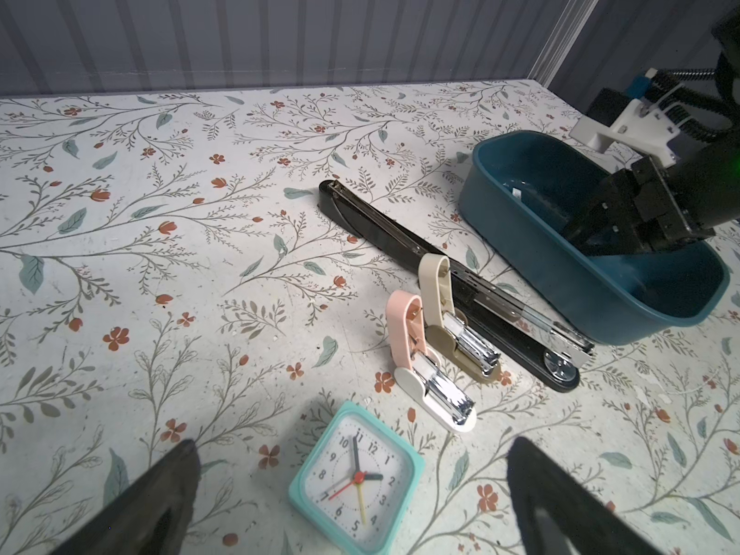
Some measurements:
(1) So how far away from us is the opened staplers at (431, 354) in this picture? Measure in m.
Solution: I'd estimate 0.247 m.
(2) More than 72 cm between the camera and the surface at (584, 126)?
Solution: No
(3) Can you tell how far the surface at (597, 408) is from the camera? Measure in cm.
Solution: Around 27.3 cm.
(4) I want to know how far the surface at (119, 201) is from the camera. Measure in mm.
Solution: The surface at (119, 201) sits about 282 mm away.
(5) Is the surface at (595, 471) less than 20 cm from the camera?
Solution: No
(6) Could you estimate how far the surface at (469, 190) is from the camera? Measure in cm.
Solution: Maybe 35.0 cm.
